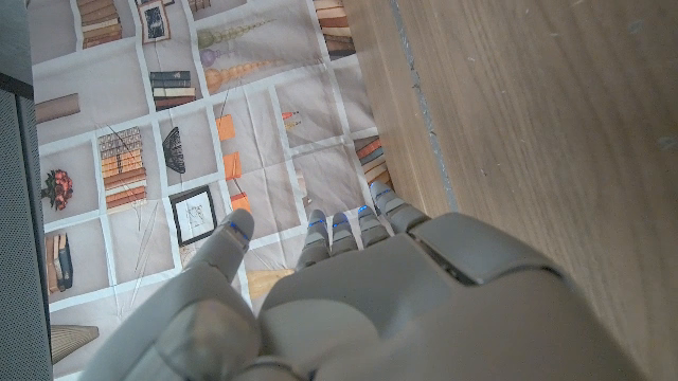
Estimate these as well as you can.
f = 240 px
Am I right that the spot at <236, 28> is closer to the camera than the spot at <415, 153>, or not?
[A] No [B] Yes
A
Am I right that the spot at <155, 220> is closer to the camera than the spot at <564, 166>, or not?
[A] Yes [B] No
B
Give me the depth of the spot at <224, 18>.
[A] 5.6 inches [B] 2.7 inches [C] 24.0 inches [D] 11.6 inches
C
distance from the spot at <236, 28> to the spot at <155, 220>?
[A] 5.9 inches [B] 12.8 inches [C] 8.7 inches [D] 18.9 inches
D
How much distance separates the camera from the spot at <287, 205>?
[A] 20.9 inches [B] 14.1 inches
A
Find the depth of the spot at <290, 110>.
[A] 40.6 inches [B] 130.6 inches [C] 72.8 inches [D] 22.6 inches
D
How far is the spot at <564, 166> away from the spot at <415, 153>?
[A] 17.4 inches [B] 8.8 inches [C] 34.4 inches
B
